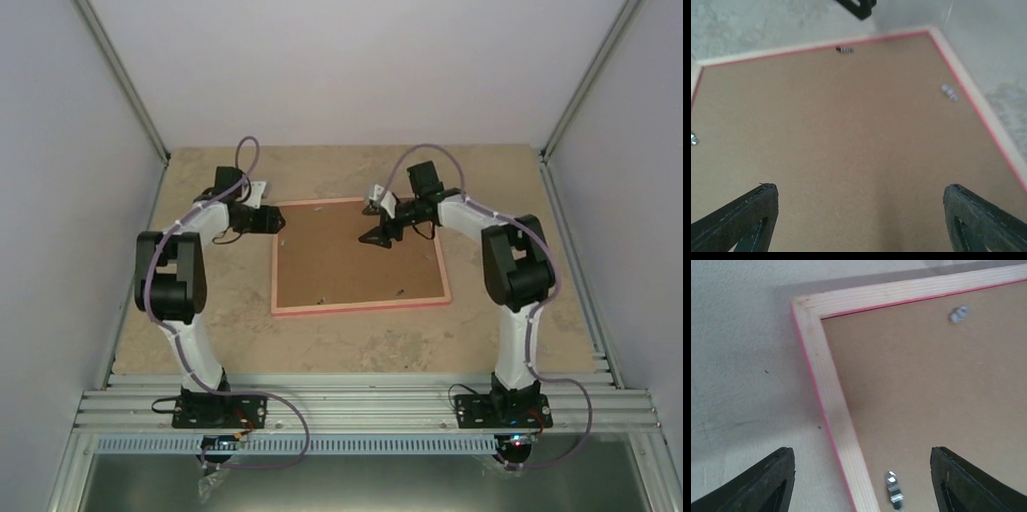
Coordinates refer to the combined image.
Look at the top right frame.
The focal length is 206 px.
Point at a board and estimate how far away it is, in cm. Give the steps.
Position in the image: (849, 126)
Edge pixels: (699, 141), (1008, 141)
Size in pixels = 1008 - 699 = 309 px
Physical size ≈ 31.5 cm
Distance from the camera = focal length × physical size / size in pixels = 206 × 31.5 / 309 = 21.0 cm
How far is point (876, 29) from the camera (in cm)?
30.6
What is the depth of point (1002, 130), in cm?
20.8
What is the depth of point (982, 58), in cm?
26.2
